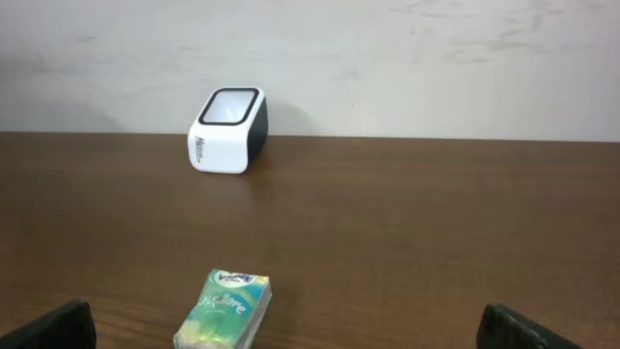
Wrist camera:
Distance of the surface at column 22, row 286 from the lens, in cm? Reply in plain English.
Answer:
36.6 cm.
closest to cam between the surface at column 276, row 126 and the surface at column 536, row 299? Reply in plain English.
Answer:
That's the surface at column 536, row 299.
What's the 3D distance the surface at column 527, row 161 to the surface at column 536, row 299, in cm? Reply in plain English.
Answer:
They're about 25.7 cm apart.
